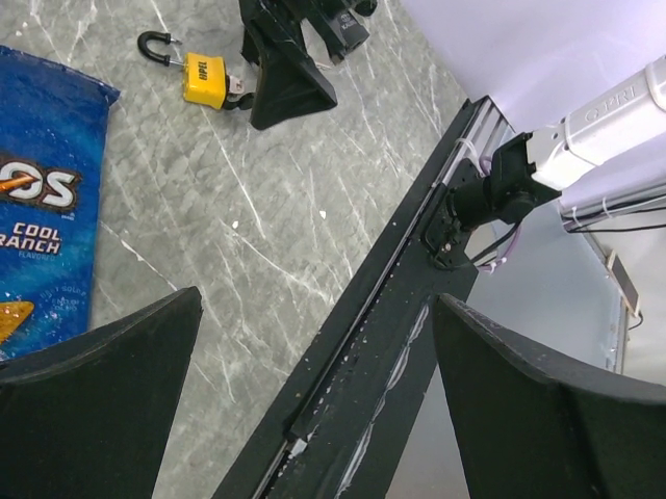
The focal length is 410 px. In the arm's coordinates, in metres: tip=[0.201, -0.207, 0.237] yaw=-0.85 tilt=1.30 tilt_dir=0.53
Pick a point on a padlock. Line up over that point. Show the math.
Padlock: at (209, 85)
Going straight down, the gripper lands at: (165, 354)
Offset right in the picture ≈ -0.005 m, after correcting for the viewing angle (in raw pixels, the point is right of the landing spot)
Offset up in the picture ≈ 0.243 m
Picture right, in the arm's axes = (cos(yaw), sin(yaw)) = (cos(-0.85), sin(-0.85)) = (0.660, -0.751)
Picture up, in the arm's axes = (-sin(yaw), cos(yaw)) = (0.751, 0.660)
Move = offset right × picture right + offset up × picture up = -0.005 × (0.660, -0.751) + 0.243 × (0.751, 0.660) = (0.179, 0.164) m
New position = tip + move = (0.201, -0.207) + (0.179, 0.164) = (0.380, -0.043) m
Distance to move = √(0.179² + 0.164²) = 0.243 m
Lined up before the move (within 0.02 m)? 0.243 ≥ 0.02, so no
